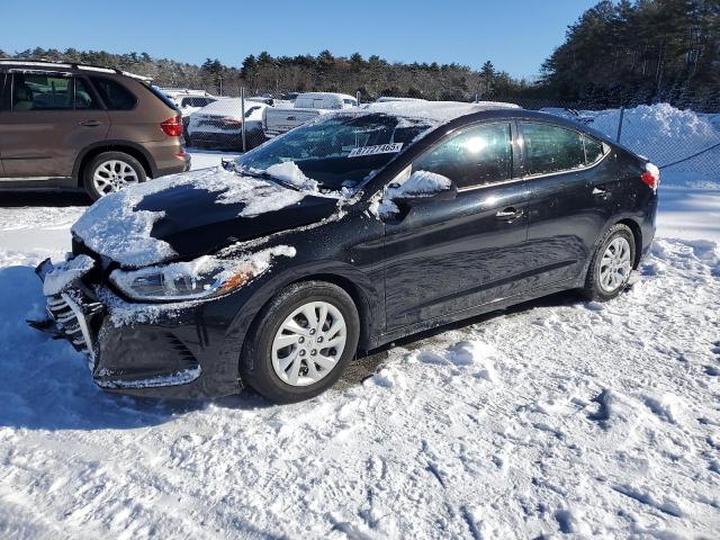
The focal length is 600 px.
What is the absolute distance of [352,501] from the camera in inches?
96.6

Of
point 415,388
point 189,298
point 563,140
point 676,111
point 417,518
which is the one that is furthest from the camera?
point 676,111

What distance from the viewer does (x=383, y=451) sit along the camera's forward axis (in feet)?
9.15

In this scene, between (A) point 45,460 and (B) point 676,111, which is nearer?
(A) point 45,460

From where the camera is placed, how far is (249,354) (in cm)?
301

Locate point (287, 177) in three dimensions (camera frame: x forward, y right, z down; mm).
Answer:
(3750, -453, -579)

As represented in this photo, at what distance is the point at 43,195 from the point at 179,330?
258 inches

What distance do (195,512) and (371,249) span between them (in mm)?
1607

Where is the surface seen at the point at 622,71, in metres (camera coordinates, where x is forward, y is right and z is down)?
(41.12, 17.98, -13.59)

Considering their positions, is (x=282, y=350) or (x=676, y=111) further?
(x=676, y=111)

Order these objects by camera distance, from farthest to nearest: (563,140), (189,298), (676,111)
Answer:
(676,111), (563,140), (189,298)

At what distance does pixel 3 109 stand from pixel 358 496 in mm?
6495

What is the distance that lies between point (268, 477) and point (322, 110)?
13.3m

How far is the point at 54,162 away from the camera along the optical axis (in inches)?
276

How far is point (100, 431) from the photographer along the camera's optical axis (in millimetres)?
2887

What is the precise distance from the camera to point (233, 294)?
9.51ft

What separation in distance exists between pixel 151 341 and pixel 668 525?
2.35 meters

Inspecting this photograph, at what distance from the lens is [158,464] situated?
2.67 meters

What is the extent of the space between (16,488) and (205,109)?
46.7 ft

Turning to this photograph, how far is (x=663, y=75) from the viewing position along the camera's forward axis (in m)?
38.0

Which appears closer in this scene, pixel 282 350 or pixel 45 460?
pixel 45 460

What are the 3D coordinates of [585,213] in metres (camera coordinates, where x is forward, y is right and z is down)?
(4.48, 1.68, -0.42)

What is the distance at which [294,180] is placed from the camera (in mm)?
3691
